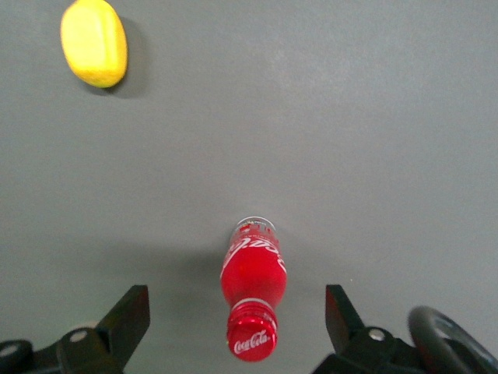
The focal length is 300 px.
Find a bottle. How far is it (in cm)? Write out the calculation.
Position in the image: (253, 278)
Edge pixels: (222, 289), (285, 289)
Span in pixels = 285 - 222 = 63 px
True span ~ 4.2 cm
Depth = focal length * true span / span in pixels = 300 * 4.2 / 63 = 20.0 cm
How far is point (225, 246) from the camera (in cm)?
34.0
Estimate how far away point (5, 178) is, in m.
0.328
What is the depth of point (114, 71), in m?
0.290
